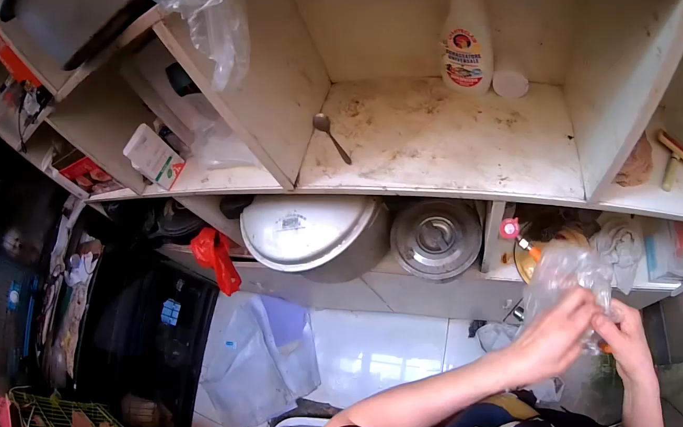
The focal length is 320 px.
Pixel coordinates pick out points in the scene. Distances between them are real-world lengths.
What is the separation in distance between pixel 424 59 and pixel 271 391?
1540 millimetres

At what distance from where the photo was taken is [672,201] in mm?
304

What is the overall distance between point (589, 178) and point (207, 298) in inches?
71.19

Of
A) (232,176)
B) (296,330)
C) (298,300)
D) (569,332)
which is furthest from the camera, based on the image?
(296,330)

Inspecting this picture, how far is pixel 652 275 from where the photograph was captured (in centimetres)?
50.9

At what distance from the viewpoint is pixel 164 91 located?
52.1 cm

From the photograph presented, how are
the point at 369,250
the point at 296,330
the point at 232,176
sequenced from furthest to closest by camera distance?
the point at 296,330, the point at 369,250, the point at 232,176

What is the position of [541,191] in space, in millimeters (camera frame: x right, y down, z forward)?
(280, -38, 392)

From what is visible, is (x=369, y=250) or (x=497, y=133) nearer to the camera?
(x=497, y=133)

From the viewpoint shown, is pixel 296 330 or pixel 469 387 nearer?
pixel 469 387

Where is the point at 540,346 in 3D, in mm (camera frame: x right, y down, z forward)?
(217, 144, 282)

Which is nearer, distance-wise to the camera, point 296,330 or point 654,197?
point 654,197

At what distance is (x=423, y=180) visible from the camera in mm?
459

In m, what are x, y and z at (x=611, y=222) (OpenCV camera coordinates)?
(0.680, 0.003, 0.606)

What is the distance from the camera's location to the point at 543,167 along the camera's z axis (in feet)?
1.336

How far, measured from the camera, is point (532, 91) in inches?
18.41

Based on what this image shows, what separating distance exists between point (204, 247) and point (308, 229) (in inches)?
14.29

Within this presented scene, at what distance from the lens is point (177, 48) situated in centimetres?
29.3

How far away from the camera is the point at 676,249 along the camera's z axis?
1.412 ft

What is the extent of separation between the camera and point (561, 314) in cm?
28.6

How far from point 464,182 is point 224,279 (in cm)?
69.0

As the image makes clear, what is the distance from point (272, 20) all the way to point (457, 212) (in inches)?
20.90

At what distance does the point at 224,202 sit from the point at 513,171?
2.104ft
